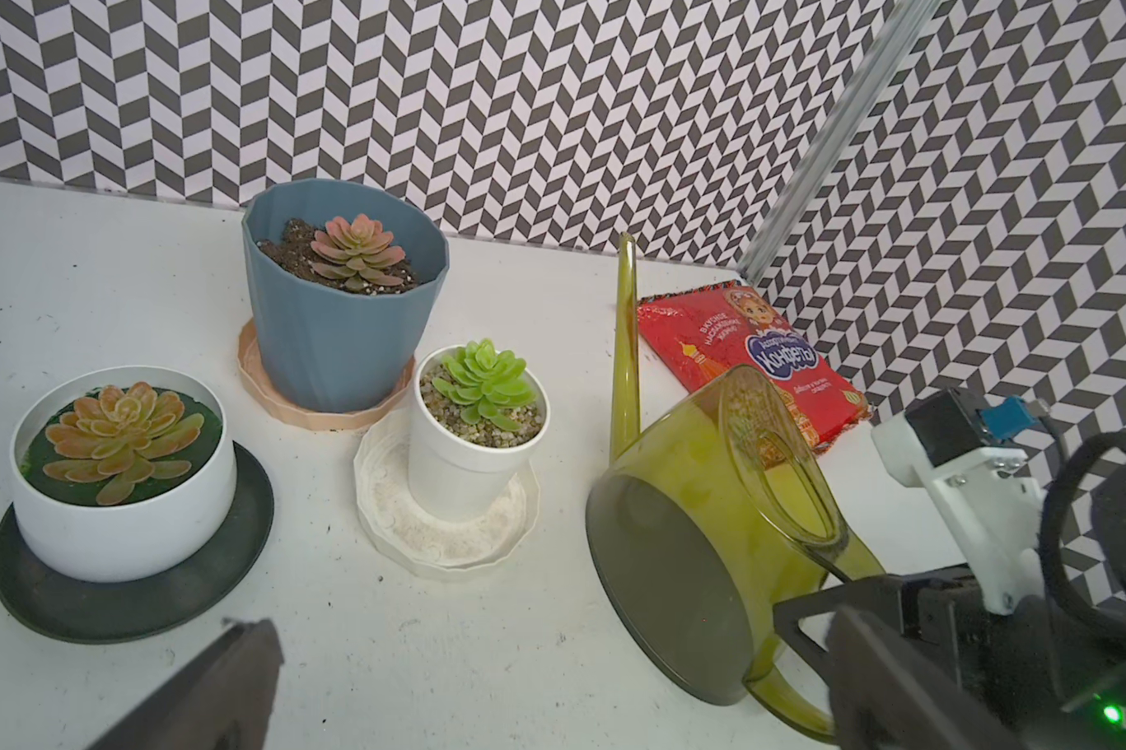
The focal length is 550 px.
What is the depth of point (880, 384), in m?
0.769
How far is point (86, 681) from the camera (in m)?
0.276
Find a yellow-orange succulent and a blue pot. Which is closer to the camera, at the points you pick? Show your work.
Yellow-orange succulent: pixel (120, 429), depth ~ 29.4 cm
Blue pot: pixel (340, 340), depth ~ 37.5 cm
Compare the depths: 29.4 < 37.5
Closer: yellow-orange succulent
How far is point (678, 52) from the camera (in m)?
0.664
